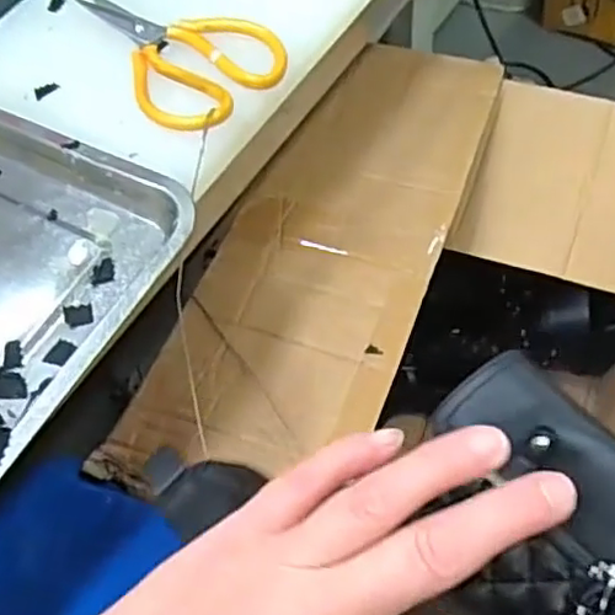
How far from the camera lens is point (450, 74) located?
70.1 centimetres

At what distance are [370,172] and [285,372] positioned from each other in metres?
0.208

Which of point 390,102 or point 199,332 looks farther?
point 390,102

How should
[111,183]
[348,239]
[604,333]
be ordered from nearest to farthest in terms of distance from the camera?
[111,183] → [348,239] → [604,333]

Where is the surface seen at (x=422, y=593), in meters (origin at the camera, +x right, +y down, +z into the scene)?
(0.031, 0.076, 0.193)

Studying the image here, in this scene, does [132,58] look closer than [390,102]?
Yes

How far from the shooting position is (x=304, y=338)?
572mm

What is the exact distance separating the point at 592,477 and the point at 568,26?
63.14 inches

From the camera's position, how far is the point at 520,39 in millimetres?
1715

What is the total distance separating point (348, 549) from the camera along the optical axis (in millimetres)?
199

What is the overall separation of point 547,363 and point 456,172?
0.892ft

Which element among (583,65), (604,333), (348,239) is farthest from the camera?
(583,65)

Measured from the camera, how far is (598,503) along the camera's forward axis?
10.89 inches

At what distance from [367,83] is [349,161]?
94mm

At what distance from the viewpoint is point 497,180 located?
0.691 meters

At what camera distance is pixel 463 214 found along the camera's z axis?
68.3 centimetres

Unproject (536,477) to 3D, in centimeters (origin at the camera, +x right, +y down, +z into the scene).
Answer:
(6.5, 4.8, 20.7)

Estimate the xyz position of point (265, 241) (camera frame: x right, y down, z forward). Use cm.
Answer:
(-3.6, -5.5, 62.8)

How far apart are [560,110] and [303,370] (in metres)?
0.370

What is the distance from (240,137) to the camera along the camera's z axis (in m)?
0.539

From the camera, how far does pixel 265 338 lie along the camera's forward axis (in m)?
0.575

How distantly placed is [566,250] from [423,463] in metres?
0.502
